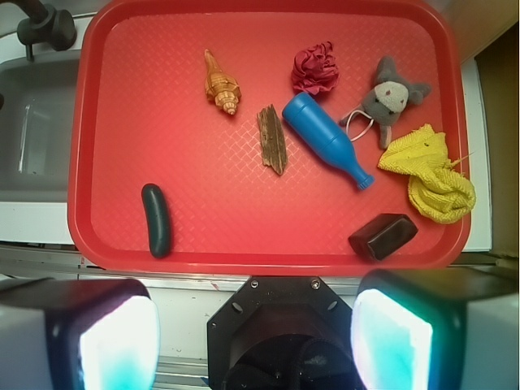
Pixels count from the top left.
How wide does the dark red crumpled ball near x=315, y=67 measure? Answer: Around 45 millimeters.
How wide is the blue bottle near x=327, y=140 where the fingers would close on it? Answer: Around 33 millimeters.
Planning a pinch grasp on the dark blue-grey capsule near x=156, y=219: how wide is it? Answer: Around 23 millimeters.
What does the dark blue-grey capsule near x=156, y=219 measure lengthwise? Answer: Around 73 millimeters.
Actual length of the blue bottle near x=327, y=140, please. Answer: Around 112 millimeters.
The black box near x=382, y=235 — how long is it? Answer: Around 58 millimeters.
